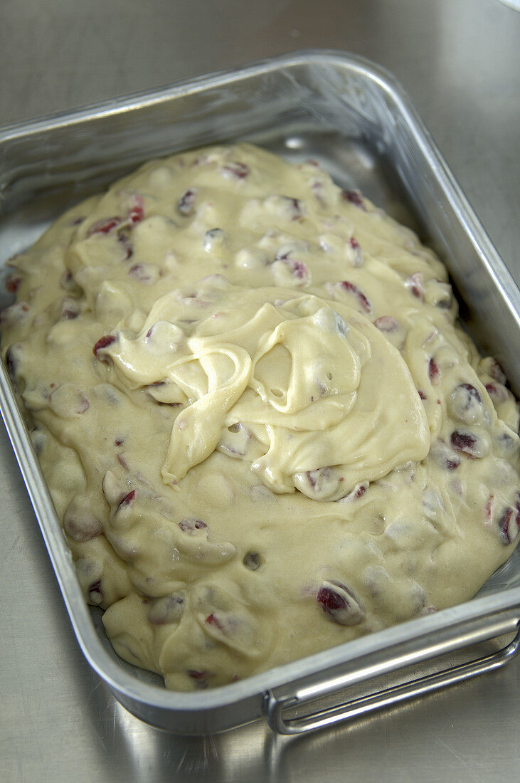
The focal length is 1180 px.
Checking: how far is the red cranberry piece near (339, 603) from my camera right now? Roughly is fine. Say it as you would aloud.
Fifteen inches.
Quick one: depth of the spot at pixel (210, 273)? Roughly is fine. Say it as you would aloud.
Seventeen inches.
Give the depth of the spot at pixel (284, 585) relative to the camera. Roughly is fine. Say it as you would aloud.
Fifteen inches.
